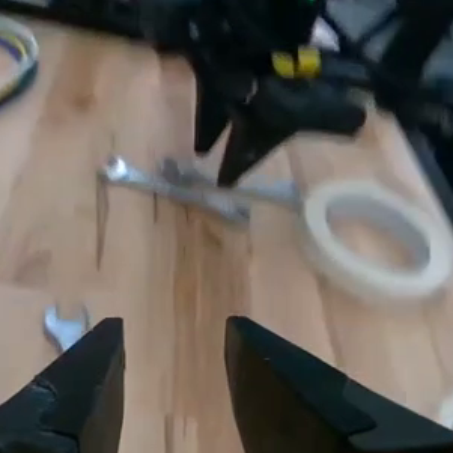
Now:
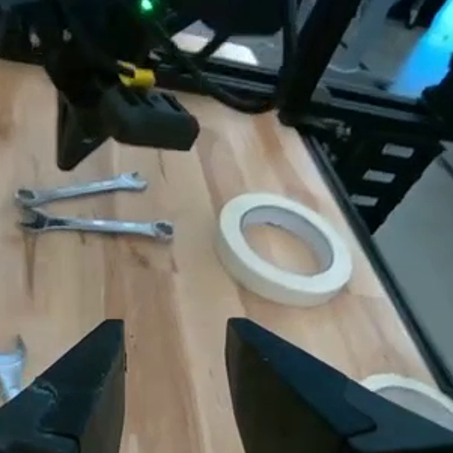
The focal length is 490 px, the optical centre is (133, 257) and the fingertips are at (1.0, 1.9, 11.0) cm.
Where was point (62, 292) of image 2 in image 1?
[130, 266]
